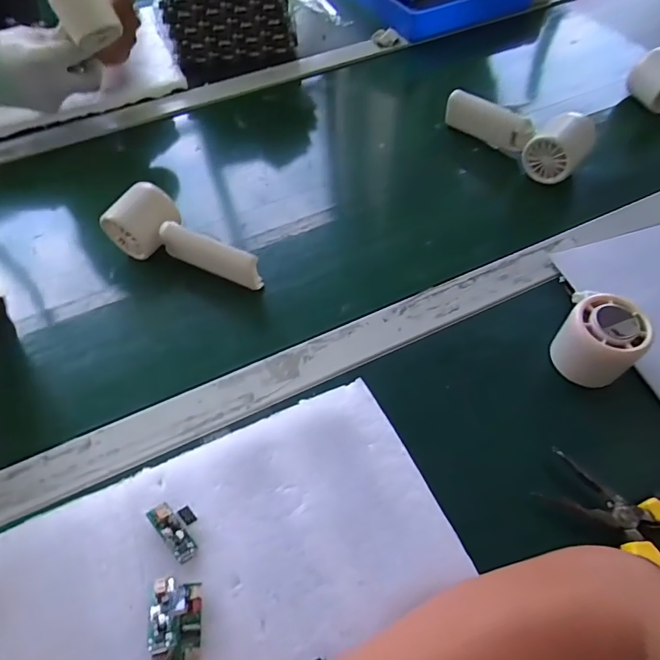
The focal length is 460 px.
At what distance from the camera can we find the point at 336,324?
0.411 meters

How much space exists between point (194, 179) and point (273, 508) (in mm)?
759

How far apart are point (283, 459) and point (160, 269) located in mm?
256

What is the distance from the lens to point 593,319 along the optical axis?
33.7 cm

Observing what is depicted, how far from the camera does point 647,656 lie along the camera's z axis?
0.216 metres

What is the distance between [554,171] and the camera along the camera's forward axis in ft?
1.636

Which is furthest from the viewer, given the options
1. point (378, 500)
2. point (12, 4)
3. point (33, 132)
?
point (12, 4)

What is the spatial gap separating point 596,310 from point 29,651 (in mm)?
426

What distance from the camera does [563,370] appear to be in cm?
37.1

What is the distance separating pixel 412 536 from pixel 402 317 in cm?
19.0

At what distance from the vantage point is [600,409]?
1.233 ft

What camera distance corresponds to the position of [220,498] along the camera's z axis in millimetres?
302

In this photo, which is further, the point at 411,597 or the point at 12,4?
the point at 12,4

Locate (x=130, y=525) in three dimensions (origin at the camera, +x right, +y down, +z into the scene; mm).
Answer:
(-128, 125, 294)

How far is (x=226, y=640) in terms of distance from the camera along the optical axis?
25.6 centimetres

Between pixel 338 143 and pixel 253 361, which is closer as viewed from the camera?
pixel 253 361

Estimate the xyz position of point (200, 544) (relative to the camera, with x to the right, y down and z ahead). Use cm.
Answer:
(-8.1, 13.3, 28.6)

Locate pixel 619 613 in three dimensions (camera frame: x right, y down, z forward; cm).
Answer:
(14.2, 13.9, 22.6)

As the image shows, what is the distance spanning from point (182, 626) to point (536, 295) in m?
0.376

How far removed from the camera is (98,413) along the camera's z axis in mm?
374

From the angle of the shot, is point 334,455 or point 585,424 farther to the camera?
point 585,424

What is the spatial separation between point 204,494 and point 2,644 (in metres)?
0.131

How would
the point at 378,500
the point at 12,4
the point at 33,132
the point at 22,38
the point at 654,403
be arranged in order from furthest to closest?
the point at 12,4 → the point at 33,132 → the point at 22,38 → the point at 654,403 → the point at 378,500
